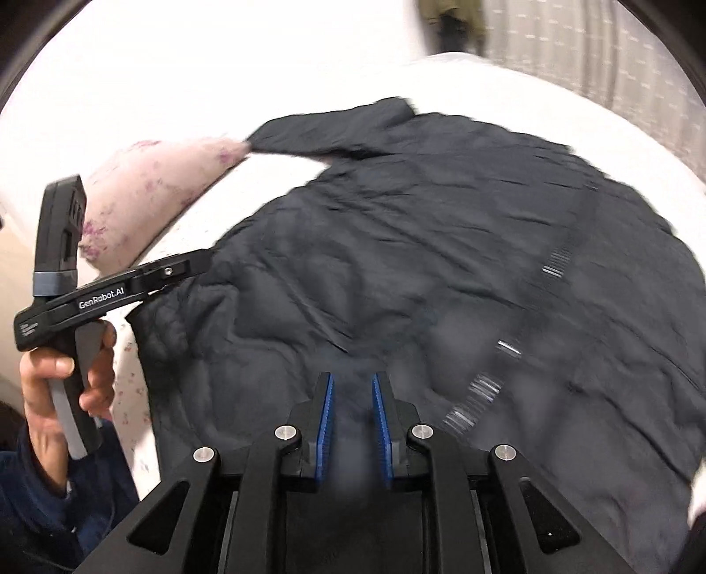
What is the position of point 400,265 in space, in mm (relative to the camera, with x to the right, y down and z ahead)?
(36, -33, 198)

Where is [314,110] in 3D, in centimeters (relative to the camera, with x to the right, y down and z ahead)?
(-9.0, -47.9, 52.4)

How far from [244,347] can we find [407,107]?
42.0 cm

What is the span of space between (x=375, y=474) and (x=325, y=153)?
0.398 m

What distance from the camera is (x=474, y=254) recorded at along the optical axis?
197mm

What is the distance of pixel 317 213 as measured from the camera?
0.246 m

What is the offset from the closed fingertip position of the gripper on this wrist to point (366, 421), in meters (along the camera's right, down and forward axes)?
(0.007, 0.030, 0.024)

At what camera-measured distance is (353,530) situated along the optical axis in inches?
4.81

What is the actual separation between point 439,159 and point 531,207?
12.0 centimetres

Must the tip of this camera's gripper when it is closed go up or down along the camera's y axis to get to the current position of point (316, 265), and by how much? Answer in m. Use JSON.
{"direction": "up", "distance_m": 0.071}

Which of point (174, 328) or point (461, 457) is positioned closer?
point (461, 457)

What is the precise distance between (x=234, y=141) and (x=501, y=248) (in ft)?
1.559

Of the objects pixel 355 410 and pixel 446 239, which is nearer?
pixel 355 410

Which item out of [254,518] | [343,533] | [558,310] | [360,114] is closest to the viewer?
[254,518]

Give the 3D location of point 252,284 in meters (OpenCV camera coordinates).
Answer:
(-0.085, -0.022, 0.222)

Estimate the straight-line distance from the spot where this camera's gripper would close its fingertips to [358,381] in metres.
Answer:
0.035

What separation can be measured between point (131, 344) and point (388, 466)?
0.341 meters

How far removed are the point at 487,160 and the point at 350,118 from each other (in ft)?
0.797

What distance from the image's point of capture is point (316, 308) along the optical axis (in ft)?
0.640

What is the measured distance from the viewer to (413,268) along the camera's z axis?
19.6 centimetres

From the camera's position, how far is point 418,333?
0.173m

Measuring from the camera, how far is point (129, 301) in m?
0.131

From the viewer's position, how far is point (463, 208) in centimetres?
22.2

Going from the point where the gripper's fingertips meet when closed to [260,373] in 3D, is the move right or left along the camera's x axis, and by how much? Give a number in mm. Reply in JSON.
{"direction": "left", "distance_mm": 66}

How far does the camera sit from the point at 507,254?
0.192m

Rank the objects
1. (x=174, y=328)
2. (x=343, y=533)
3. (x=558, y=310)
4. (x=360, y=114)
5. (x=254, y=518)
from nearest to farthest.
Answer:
(x=254, y=518) < (x=343, y=533) < (x=558, y=310) < (x=174, y=328) < (x=360, y=114)

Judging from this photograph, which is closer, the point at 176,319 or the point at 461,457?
the point at 461,457
